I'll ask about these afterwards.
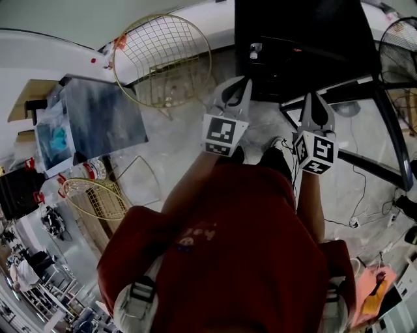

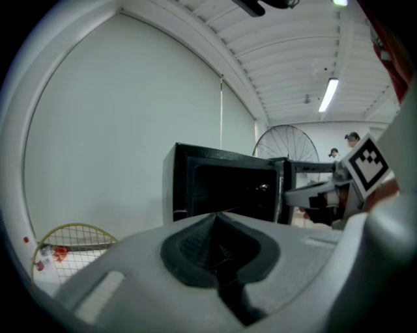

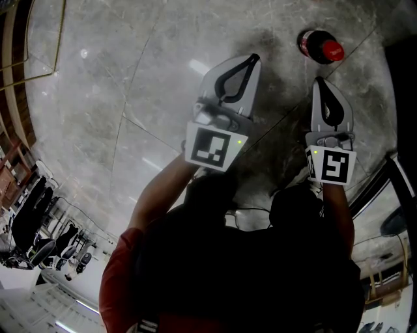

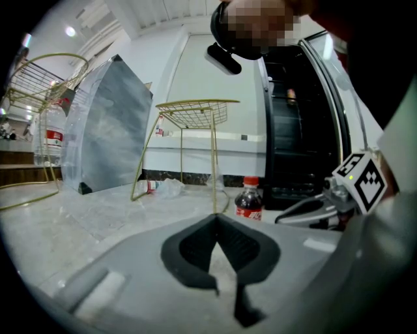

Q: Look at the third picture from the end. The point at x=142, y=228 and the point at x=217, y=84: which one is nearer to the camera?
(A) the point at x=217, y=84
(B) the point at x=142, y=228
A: (B) the point at x=142, y=228
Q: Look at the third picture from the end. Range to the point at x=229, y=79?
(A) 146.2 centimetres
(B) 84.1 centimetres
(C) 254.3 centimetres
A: (A) 146.2 centimetres
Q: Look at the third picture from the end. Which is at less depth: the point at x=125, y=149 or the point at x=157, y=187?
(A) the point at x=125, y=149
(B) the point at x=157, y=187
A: (A) the point at x=125, y=149
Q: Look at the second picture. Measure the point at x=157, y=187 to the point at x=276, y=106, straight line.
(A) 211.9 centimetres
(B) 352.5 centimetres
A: (B) 352.5 centimetres
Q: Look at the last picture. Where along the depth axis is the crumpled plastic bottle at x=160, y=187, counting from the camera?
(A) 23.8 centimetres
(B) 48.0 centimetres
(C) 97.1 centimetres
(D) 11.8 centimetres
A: (B) 48.0 centimetres
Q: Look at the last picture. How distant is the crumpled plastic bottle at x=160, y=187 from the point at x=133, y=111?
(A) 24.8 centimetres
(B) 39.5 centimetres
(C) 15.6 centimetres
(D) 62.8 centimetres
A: (D) 62.8 centimetres
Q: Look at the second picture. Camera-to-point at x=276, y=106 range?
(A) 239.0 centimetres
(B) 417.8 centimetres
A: (A) 239.0 centimetres
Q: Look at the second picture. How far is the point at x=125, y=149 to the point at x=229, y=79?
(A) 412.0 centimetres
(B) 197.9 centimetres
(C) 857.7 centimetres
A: (B) 197.9 centimetres
